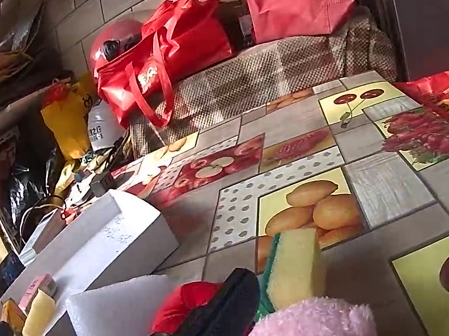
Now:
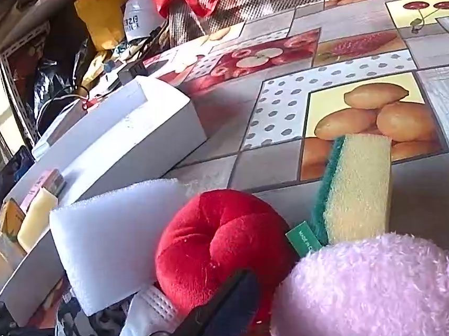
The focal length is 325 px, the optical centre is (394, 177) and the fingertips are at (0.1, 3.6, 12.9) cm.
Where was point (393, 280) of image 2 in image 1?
[312, 326]
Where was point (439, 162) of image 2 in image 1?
[362, 241]
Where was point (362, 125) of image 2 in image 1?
[301, 221]
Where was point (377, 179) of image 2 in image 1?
[304, 262]
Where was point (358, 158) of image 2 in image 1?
[291, 247]
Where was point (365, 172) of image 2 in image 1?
[296, 257]
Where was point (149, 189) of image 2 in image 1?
[144, 282]
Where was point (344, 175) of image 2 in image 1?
[280, 261]
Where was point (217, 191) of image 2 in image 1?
[194, 283]
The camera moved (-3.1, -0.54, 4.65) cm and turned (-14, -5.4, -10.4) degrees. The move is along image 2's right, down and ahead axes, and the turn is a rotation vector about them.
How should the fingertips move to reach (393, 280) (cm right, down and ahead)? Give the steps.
Same point in image 1: (312, 326)
Lens distortion: too large to triangulate
Depth by eye ≈ 9.5 cm
Right of the camera = (x - centre x) * depth / focal length = (393 - 394) * 9.5 / 325 = 0.0 cm
Down from the camera = (y - centre y) * depth / focal length = (280 - 177) * 9.5 / 325 = 3.0 cm
Offset = (right, down, depth) - fingertips = (0.0, 3.0, 9.5) - (0.1, 3.6, 12.9) = (-0.1, -0.6, -3.4) cm
Between the fingers? maybe
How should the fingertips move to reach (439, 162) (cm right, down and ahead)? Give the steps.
Same point in image 1: (362, 241)
Lens distortion: small
With the camera's turn undone = (362, 241) rotated by (14, 5.4, 10.4) degrees = (389, 157)
Parallax in x = 389 - 439 = -50 px
Pixels from centre = 389 - 394 = -5 px
Depth = (focal length * move right - pixels from centre * move ahead) / parallax = (325 * (-3.1) - (-5) * 4.65) / (-50) = (-1007.5 - (-23.25)) / (-50) = -984.25 / (-50) = 19.7 cm
Right of the camera = (x - centre x) * depth / focal length = (439 - 394) * 19.7 / 325 = 2.7 cm
Down from the camera = (y - centre y) * depth / focal length = (162 - 177) * 19.7 / 325 = -0.9 cm
Offset = (right, down, depth) - fingertips = (2.7, -0.9, 19.7) - (0.1, 3.6, 12.9) = (2.6, -4.5, 6.8) cm
Between the fingers? no
